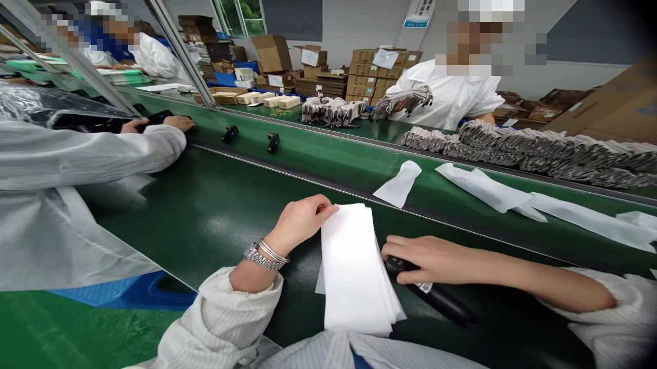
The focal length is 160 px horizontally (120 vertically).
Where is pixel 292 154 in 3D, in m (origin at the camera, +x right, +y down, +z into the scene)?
(-0.116, -0.150, 0.580)

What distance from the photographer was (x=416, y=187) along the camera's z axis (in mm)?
497

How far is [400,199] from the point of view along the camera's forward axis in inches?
16.07

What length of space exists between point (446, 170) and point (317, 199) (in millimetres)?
452

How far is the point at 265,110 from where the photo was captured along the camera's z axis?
101.4 cm

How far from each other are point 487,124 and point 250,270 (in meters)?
0.79

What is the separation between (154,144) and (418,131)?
83.4 centimetres

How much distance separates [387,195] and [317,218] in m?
0.23

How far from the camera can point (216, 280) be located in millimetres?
215

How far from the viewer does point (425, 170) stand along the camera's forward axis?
546 millimetres

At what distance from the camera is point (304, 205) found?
0.27 meters

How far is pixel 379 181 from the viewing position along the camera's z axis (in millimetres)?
480

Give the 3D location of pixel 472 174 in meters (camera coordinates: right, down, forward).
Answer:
(0.418, -0.041, 0.459)

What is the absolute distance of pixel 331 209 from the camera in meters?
0.29

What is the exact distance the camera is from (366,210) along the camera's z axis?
1.110 feet

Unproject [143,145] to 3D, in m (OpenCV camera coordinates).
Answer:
(-0.454, -0.135, 0.405)

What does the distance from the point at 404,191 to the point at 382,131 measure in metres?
0.67
